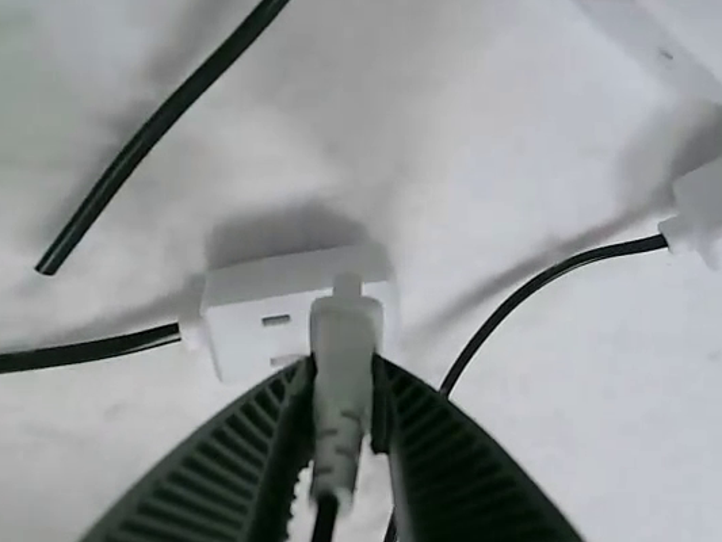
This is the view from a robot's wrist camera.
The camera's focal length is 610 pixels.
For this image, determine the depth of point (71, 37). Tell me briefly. Point (71, 37) is at a depth of 136 mm.
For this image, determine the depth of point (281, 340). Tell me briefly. Point (281, 340) is at a depth of 170 mm.
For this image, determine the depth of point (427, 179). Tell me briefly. Point (427, 179) is at a depth of 175 mm.
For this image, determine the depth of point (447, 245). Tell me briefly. Point (447, 245) is at a depth of 185 mm.
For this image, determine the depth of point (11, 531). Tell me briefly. Point (11, 531) is at a depth of 194 mm.
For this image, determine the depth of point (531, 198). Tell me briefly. Point (531, 198) is at a depth of 184 mm.
